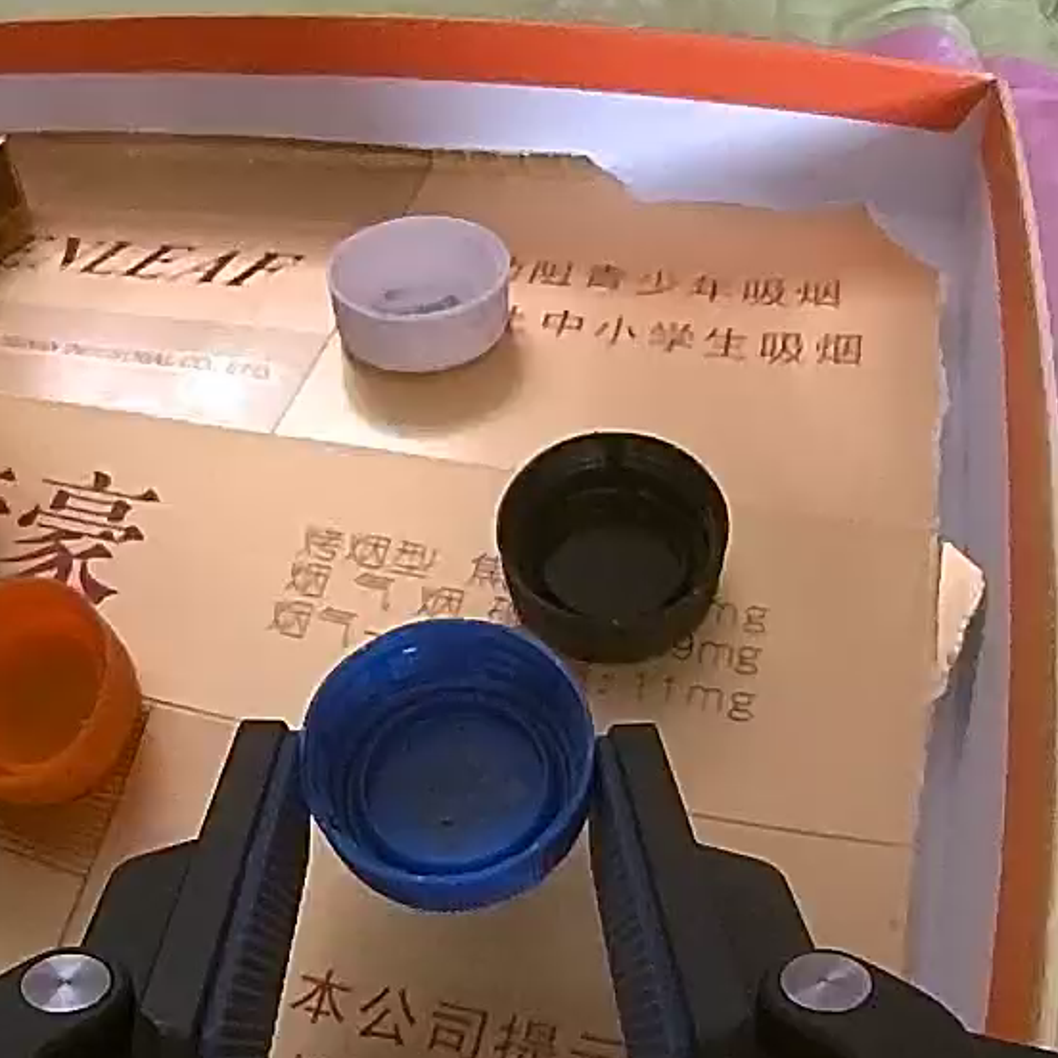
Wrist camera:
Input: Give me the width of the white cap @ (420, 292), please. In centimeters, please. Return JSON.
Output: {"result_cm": 3.0}
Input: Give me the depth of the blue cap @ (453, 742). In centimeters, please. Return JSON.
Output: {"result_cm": 12.3}
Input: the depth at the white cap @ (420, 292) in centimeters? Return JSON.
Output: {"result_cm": 19.5}
